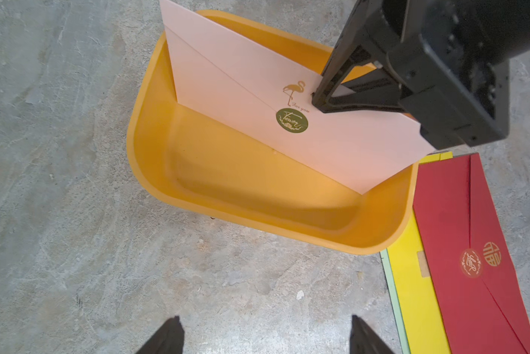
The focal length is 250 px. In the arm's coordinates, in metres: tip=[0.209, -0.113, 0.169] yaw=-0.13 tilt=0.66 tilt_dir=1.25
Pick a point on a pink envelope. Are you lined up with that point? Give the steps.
Pink envelope: pixel (237, 83)
Going straight down, the gripper lands at: (244, 265)
Offset right in the picture ~ -0.011 m
Offset up in the picture ~ 0.150 m
Picture right, in the arm's axes = (cos(yaw), sin(yaw)) = (cos(-0.13), sin(-0.13)) = (0.992, -0.130)
Picture up, in the arm's axes = (-sin(yaw), cos(yaw)) = (0.130, 0.992)
Move = offset right * picture right + offset up * picture up = -0.011 * (0.992, -0.130) + 0.150 * (0.130, 0.992) = (0.009, 0.150) m
New position = tip + move = (0.209, -0.113) + (0.009, 0.150) = (0.218, 0.037) m
Length of the move = sqrt(0.009**2 + 0.150**2) = 0.150 m
Lined up (within 0.02 m)? 0.150 >= 0.02, so no
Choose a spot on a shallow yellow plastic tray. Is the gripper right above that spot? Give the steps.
Shallow yellow plastic tray: pixel (213, 172)
Going straight down, the gripper lands at: (244, 265)
Offset right in the picture ~ -0.034 m
Offset up in the picture ~ 0.087 m
Picture right, in the arm's axes = (cos(yaw), sin(yaw)) = (cos(-0.13), sin(-0.13)) = (0.992, -0.130)
Picture up, in the arm's axes = (-sin(yaw), cos(yaw)) = (0.130, 0.992)
Move = offset right * picture right + offset up * picture up = -0.034 * (0.992, -0.130) + 0.087 * (0.130, 0.992) = (-0.022, 0.091) m
New position = tip + move = (0.209, -0.113) + (-0.022, 0.091) = (0.187, -0.022) m
Length of the move = sqrt((-0.022)**2 + 0.091**2) = 0.094 m
Lined up (within 0.02 m)? 0.094 >= 0.02, so no
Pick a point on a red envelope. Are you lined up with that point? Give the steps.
Red envelope: pixel (490, 336)
Going straight down, the gripper lands at: (244, 265)
Offset right in the picture ~ 0.272 m
Offset up in the picture ~ -0.076 m
Picture right, in the arm's axes = (cos(yaw), sin(yaw)) = (cos(-0.13), sin(-0.13)) = (0.992, -0.130)
Picture up, in the arm's axes = (-sin(yaw), cos(yaw)) = (0.130, 0.992)
Move = offset right * picture right + offset up * picture up = 0.272 * (0.992, -0.130) + (-0.076) * (0.130, 0.992) = (0.260, -0.111) m
New position = tip + move = (0.209, -0.113) + (0.260, -0.111) = (0.469, -0.224) m
Length of the move = sqrt(0.260**2 + (-0.111)**2) = 0.283 m
Lined up (within 0.02 m)? 0.283 >= 0.02, so no
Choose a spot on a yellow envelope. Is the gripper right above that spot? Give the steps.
Yellow envelope: pixel (430, 350)
Going straight down, the gripper lands at: (244, 265)
Offset right in the picture ~ 0.199 m
Offset up in the picture ~ -0.086 m
Picture right, in the arm's axes = (cos(yaw), sin(yaw)) = (cos(-0.13), sin(-0.13)) = (0.992, -0.130)
Picture up, in the arm's axes = (-sin(yaw), cos(yaw)) = (0.130, 0.992)
Move = offset right * picture right + offset up * picture up = 0.199 * (0.992, -0.130) + (-0.086) * (0.130, 0.992) = (0.186, -0.111) m
New position = tip + move = (0.209, -0.113) + (0.186, -0.111) = (0.395, -0.224) m
Length of the move = sqrt(0.186**2 + (-0.111)**2) = 0.217 m
Lined up (within 0.02 m)? 0.217 >= 0.02, so no
